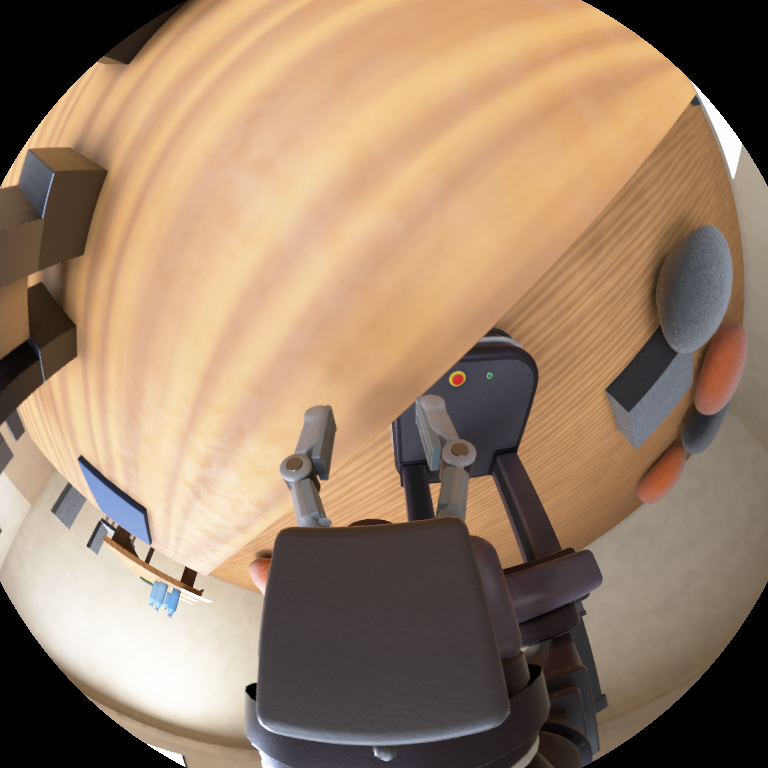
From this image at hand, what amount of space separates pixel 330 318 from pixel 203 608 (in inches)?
206.83

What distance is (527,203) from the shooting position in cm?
9.8

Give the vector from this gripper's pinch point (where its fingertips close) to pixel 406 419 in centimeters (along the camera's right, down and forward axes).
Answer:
(7.1, 8.7, 65.5)

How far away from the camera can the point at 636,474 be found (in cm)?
172.0

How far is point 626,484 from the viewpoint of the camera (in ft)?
5.879

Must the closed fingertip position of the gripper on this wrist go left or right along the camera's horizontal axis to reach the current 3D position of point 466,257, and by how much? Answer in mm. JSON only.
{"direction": "right", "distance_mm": 45}

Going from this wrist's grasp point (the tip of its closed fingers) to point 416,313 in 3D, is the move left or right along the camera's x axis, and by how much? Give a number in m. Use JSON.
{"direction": "right", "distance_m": 0.021}

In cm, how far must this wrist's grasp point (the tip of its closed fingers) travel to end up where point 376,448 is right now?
113.0

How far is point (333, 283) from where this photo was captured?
0.400ft

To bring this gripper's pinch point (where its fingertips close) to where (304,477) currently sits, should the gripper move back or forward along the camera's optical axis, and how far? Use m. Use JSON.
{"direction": "back", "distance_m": 0.032}

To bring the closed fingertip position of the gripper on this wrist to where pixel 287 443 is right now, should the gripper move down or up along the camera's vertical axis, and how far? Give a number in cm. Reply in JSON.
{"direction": "down", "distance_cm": 2.4}

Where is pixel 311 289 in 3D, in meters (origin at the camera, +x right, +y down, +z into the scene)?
(-0.037, -0.048, 0.123)

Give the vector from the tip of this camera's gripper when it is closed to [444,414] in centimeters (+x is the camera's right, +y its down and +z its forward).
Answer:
(3.0, -0.6, -0.9)

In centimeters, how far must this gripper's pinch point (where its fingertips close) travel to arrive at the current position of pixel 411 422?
67.4

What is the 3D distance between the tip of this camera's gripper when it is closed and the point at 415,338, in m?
0.053

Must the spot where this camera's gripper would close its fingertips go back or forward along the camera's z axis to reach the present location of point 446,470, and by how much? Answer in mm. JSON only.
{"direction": "back", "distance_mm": 34}

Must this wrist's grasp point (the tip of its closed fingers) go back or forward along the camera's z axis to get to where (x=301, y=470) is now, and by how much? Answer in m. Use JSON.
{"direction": "back", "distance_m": 0.031}

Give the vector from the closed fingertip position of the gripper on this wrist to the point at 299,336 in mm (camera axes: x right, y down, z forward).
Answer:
(-42, -45, 17)

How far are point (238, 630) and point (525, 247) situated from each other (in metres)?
5.457

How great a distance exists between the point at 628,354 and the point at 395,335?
5.185 ft
